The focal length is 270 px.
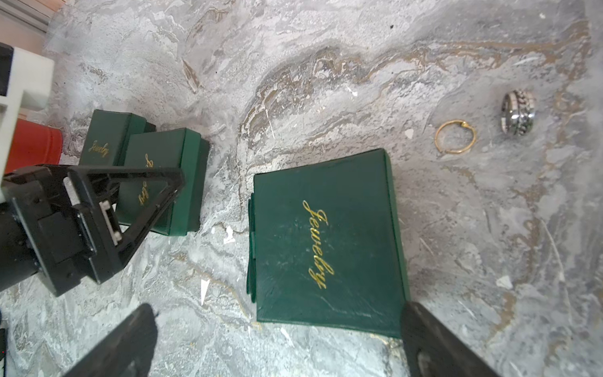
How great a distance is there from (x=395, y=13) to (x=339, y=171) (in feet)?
0.403

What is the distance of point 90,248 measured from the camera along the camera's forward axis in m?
0.157

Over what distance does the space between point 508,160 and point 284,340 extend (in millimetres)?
173

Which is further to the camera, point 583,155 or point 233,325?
point 233,325

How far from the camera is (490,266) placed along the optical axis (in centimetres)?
15.2

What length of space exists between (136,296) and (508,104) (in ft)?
1.099

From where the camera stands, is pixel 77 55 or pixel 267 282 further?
pixel 77 55

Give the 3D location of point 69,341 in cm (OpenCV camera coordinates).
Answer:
(-27.7, 17.0, 31.3)

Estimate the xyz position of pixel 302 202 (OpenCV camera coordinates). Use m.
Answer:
(0.000, 0.007, 0.163)

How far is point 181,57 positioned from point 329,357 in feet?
1.025

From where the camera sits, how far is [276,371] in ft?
0.643

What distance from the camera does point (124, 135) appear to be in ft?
0.863

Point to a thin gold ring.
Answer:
(455,138)

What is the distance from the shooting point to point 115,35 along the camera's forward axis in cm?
38.3

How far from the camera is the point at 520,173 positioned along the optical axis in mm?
150

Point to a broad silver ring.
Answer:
(518, 117)

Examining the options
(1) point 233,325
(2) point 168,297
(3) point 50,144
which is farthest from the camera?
(3) point 50,144

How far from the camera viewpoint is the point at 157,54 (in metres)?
0.320

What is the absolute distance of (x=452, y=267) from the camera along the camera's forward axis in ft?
0.521
